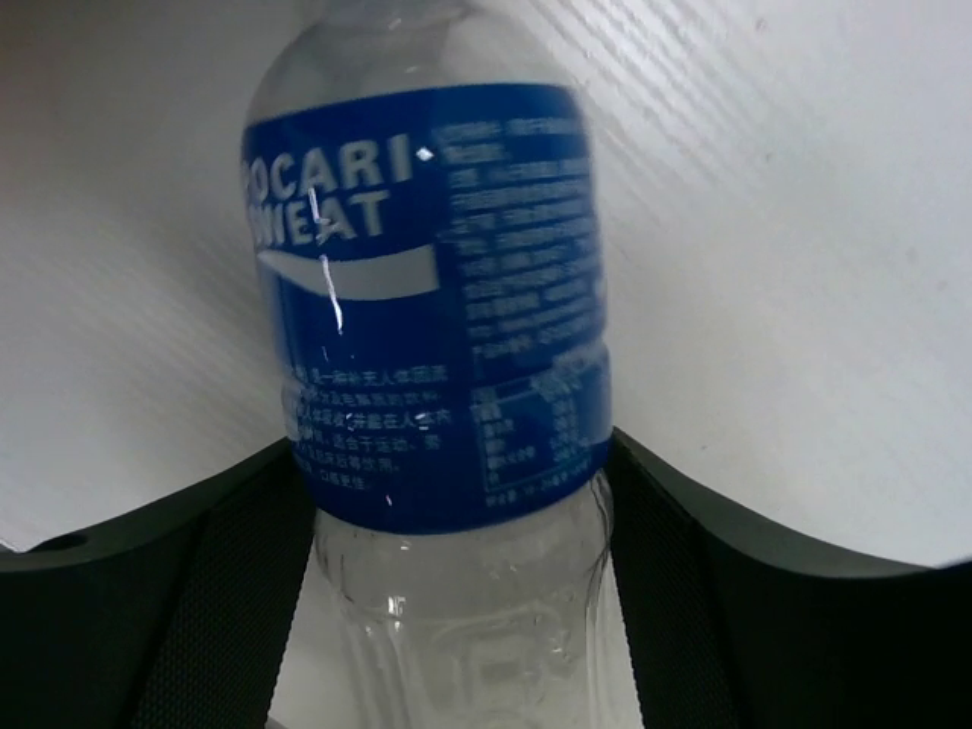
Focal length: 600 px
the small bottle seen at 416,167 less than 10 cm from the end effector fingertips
yes
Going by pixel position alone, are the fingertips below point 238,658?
no
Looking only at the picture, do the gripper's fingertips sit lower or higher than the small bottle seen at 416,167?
lower
